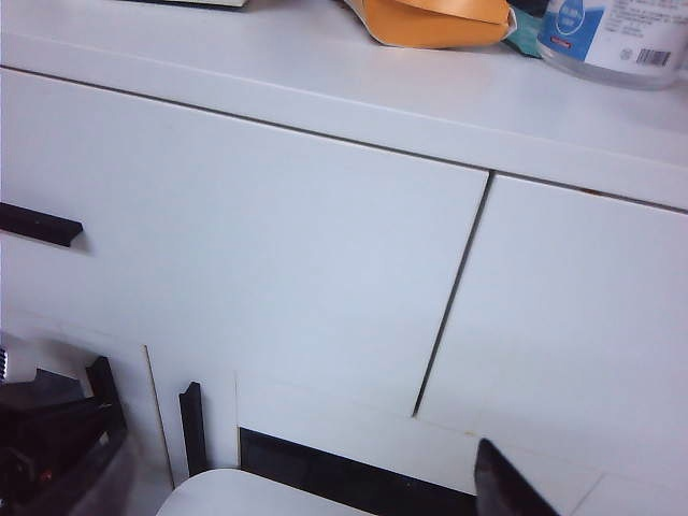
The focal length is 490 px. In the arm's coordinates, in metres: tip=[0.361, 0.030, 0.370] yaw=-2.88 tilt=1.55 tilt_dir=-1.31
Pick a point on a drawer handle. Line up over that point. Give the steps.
Drawer handle: pixel (27, 223)
Spot straight below the gripper: (304, 446)
Gap right in the picture ≈ -0.181 m
Gap up in the picture ≈ 0.190 m
Picture right, in the arm's axes = (cos(yaw), sin(yaw)) = (cos(-2.88), sin(-2.88)) = (-0.966, -0.259)
Picture up, in the arm's axes = (-sin(yaw), cos(yaw)) = (0.259, -0.966)
Move = gap right × picture right + gap up × picture up = -0.181 × (-0.966, -0.259) + 0.190 × (0.259, -0.966) = (0.224, -0.137) m
New position = tip + move = (0.361, 0.030) + (0.224, -0.137) = (0.585, -0.107) m
Distance to move = √(0.224² + (-0.137)²) = 0.263 m
Lined up to begin with (within 0.02 m)? 0.263 ≥ 0.02, so no
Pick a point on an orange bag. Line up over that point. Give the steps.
Orange bag: pixel (424, 24)
Spot straight below the gripper: (304, 446)
Gap right in the picture ≈ 0.041 m
Gap up in the picture ≈ 0.246 m
Picture right, in the arm's axes = (cos(yaw), sin(yaw)) = (cos(-2.88), sin(-2.88)) = (-0.966, -0.259)
Picture up, in the arm's axes = (-sin(yaw), cos(yaw)) = (0.259, -0.966)
Move = gap right × picture right + gap up × picture up = 0.041 × (-0.966, -0.259) + 0.246 × (0.259, -0.966) = (0.024, -0.248) m
New position = tip + move = (0.361, 0.030) + (0.024, -0.248) = (0.385, -0.218) m
Distance to move = √(0.024² + (-0.248)²) = 0.249 m
Lined up to begin with (within 0.02 m)? 0.249 ≥ 0.02, so no
